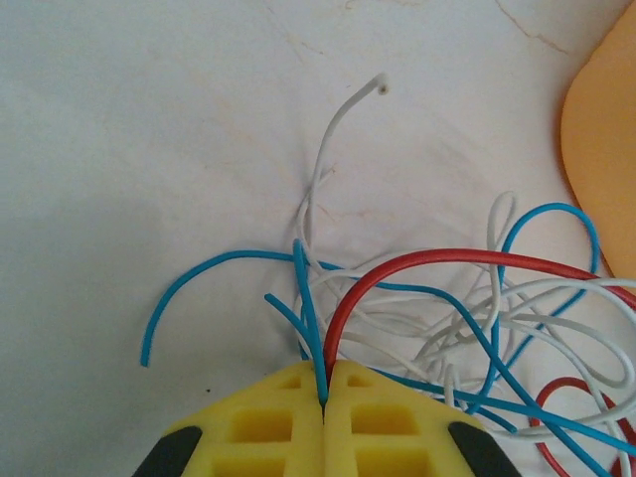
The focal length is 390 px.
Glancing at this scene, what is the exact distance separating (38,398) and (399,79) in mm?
133

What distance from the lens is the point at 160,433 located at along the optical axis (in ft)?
0.307

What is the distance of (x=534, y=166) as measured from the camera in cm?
16.7

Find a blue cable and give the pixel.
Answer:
(306, 292)

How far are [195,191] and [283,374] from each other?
0.049 m

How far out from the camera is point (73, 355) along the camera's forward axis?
8.5cm

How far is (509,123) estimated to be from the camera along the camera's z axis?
0.159 m

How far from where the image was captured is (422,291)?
0.439 feet

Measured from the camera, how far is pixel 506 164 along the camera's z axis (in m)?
0.158

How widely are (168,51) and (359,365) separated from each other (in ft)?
0.288

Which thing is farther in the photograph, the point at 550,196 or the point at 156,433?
the point at 550,196

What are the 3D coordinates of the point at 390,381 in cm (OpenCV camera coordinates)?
(1.5, 2.9, 8.0)

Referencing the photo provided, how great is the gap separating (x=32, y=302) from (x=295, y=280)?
62 millimetres

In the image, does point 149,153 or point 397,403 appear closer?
point 397,403

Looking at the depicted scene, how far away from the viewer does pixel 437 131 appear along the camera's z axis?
13.9 cm

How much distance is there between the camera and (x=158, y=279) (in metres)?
0.094

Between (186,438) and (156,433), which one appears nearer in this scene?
(186,438)

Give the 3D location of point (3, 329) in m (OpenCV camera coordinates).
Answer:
(-0.064, 0.019, 0.079)
